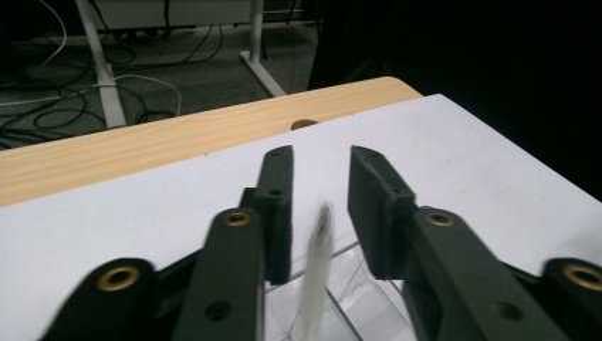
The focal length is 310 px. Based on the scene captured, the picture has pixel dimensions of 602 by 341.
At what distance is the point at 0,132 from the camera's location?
3.578 ft

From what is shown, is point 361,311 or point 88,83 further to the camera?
point 88,83

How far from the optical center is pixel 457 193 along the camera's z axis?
1.126 ft

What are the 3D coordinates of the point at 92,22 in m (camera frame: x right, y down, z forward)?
(-0.838, -0.599, 1.230)

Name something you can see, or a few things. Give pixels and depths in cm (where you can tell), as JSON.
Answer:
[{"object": "thin white stick", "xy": [317, 270]}, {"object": "box", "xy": [341, 304], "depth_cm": 23.4}]

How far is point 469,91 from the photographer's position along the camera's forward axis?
916mm

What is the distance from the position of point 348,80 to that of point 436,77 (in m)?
0.426

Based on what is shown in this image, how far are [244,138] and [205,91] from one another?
1.210 metres

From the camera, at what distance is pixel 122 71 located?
1480mm

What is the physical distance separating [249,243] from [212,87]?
1.566m

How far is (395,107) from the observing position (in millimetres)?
448

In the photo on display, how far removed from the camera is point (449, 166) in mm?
374

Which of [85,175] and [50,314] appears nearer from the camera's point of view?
[50,314]

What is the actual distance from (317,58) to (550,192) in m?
1.157

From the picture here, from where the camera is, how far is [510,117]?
81.0 cm

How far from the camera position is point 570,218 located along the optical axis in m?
0.346

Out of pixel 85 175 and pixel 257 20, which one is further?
pixel 257 20

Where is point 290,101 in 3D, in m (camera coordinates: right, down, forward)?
(-0.016, -0.102, 0.455)
